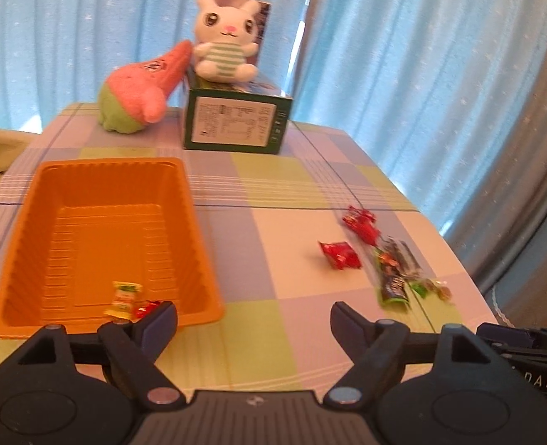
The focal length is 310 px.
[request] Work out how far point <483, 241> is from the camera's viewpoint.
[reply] 118.9 cm
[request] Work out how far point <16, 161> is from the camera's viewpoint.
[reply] 41.8 cm
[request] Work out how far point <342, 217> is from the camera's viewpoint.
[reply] 51.6 cm
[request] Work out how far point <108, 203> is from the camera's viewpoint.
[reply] 40.6 cm
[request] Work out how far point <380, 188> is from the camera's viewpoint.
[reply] 66.3 cm
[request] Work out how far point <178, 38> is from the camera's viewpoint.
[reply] 77.9 cm
